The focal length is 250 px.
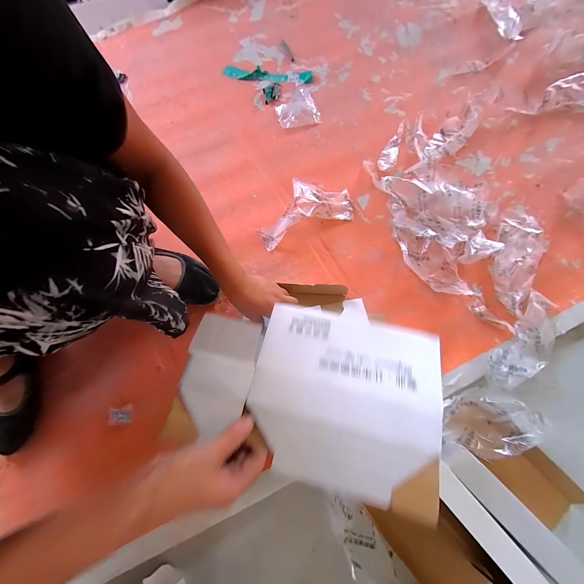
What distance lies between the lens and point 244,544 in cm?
41.9

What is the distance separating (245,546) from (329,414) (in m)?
0.34

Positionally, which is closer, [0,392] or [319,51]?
[0,392]

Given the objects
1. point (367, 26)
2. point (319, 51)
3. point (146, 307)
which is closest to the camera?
point (146, 307)

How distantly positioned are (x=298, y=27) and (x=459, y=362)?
108.1 cm

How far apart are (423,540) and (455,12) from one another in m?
1.33

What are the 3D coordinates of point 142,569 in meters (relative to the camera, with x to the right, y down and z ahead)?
(-0.243, 0.452, 0.410)

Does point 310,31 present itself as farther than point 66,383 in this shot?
Yes

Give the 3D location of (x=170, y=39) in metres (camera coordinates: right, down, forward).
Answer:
(-0.375, -0.782, 0.781)

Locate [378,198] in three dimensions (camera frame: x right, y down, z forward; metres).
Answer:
(0.205, -0.222, 0.597)

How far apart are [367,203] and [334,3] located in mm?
853

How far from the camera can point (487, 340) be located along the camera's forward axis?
49.6 cm

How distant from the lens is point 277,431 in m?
0.28

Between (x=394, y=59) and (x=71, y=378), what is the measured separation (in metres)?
1.13

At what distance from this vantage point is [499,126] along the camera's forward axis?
64.5cm

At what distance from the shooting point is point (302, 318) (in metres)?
0.34

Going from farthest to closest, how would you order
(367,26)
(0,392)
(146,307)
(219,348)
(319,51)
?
(367,26)
(319,51)
(0,392)
(219,348)
(146,307)

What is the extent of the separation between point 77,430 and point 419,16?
139.1 cm

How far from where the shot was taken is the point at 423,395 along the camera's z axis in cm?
28.7

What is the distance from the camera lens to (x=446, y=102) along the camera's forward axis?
717 millimetres

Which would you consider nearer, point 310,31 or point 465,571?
point 465,571

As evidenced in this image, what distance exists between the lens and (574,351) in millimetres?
500

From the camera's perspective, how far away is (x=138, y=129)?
30.8cm
